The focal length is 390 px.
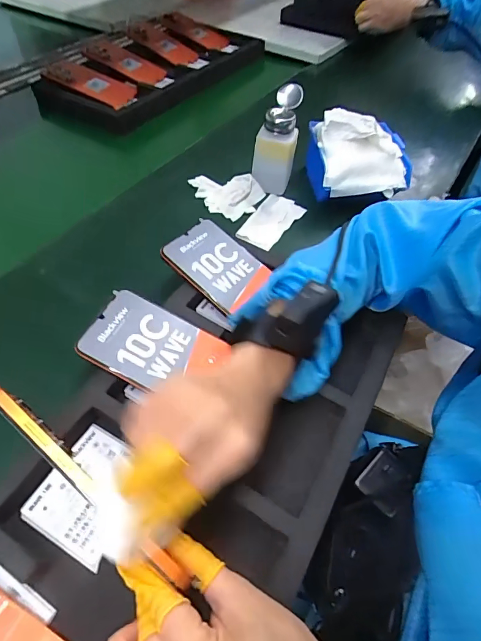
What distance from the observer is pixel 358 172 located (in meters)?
0.504

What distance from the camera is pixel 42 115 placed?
68.6 centimetres

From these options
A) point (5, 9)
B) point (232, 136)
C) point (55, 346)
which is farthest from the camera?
point (5, 9)

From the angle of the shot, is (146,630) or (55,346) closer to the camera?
(146,630)

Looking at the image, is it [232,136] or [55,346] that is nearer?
[55,346]

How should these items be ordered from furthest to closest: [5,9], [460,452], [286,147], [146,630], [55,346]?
1. [5,9]
2. [286,147]
3. [55,346]
4. [460,452]
5. [146,630]

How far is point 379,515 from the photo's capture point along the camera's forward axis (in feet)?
1.198

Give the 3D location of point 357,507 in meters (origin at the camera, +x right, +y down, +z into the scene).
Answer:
(0.111, 0.177, 0.369)

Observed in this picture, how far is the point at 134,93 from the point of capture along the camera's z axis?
703 mm

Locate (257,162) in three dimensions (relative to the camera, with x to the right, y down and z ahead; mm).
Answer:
(23, -212, 523)

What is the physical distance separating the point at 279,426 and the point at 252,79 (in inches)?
28.99

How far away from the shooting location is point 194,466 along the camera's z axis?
0.222 metres

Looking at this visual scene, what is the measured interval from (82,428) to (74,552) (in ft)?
0.299

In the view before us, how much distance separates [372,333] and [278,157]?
0.268 metres

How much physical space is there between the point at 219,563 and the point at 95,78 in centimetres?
78.4

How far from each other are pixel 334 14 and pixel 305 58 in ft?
0.370

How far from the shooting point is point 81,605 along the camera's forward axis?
0.264m

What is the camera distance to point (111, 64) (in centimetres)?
74.1

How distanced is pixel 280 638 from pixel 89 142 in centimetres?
78.0

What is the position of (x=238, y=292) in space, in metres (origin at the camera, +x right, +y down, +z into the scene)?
(-0.002, -0.029, 0.407)

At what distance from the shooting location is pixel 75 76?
0.713 meters

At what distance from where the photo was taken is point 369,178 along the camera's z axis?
504 mm

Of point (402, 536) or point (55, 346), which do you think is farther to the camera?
point (55, 346)
